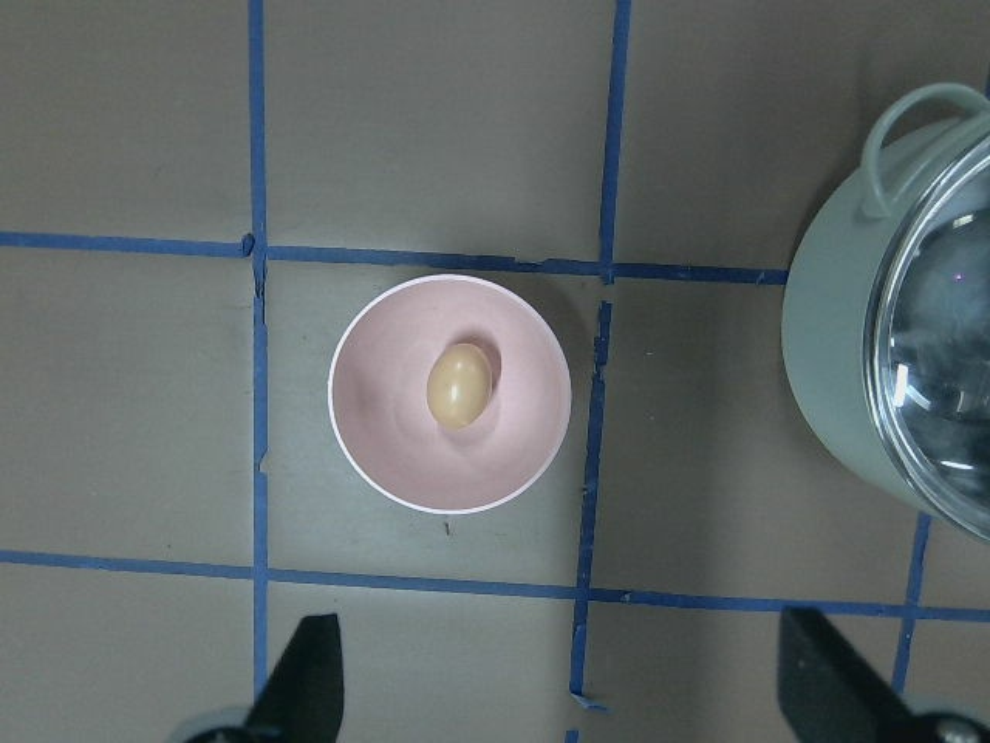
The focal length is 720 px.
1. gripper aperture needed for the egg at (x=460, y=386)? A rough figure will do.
about 4 cm
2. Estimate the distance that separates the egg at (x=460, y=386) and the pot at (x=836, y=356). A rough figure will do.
about 23 cm
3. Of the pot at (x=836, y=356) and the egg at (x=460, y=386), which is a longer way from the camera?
the egg
